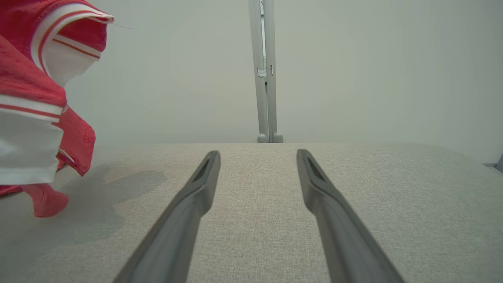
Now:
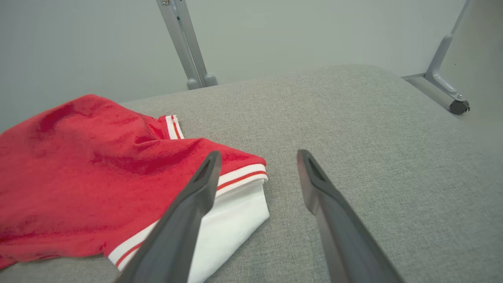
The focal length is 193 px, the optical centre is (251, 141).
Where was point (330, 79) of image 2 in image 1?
[410, 153]
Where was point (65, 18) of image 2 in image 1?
[184, 73]
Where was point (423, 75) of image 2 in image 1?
[494, 165]
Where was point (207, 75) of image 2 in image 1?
[276, 133]
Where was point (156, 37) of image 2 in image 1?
[245, 97]
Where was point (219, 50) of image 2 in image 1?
[292, 113]
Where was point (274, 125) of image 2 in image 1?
[365, 185]
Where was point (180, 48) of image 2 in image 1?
[260, 108]
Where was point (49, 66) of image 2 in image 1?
[158, 104]
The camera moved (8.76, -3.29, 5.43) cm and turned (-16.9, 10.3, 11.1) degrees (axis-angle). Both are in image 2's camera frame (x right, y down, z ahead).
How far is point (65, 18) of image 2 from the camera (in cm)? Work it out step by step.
In image 1: (184, 73)
Lens distortion: too large to triangulate
Depth ≈ 48.2 cm
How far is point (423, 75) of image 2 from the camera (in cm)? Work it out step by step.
In image 1: (494, 165)
Lens distortion: too large to triangulate
Depth ≈ 84.9 cm
